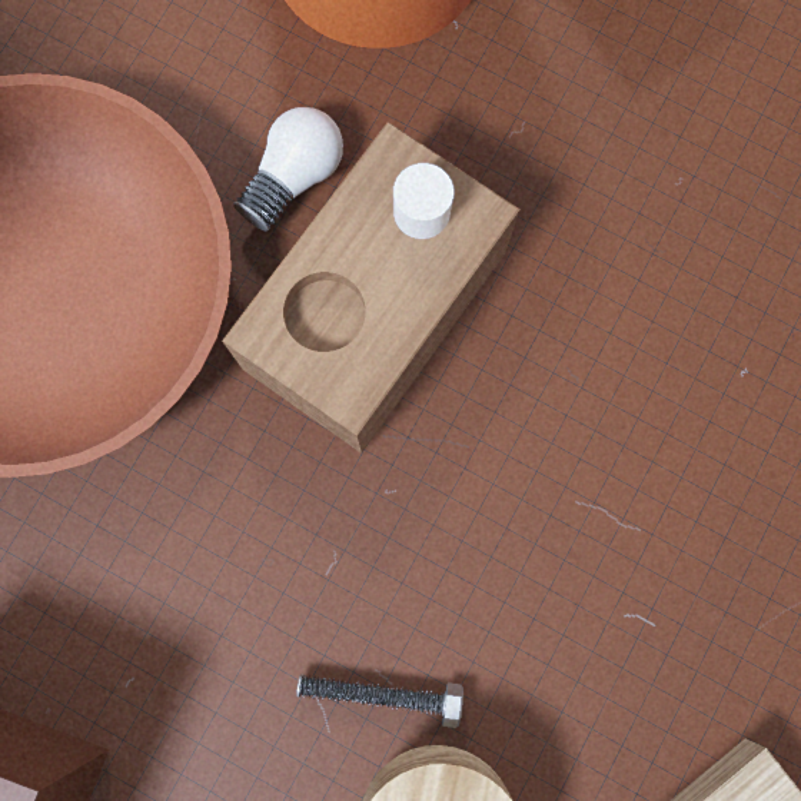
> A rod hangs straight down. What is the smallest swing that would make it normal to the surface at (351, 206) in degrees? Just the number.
0
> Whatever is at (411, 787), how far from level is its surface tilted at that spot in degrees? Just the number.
0
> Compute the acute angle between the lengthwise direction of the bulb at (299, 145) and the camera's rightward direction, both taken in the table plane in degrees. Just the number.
55
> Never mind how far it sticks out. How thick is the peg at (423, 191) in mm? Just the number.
14
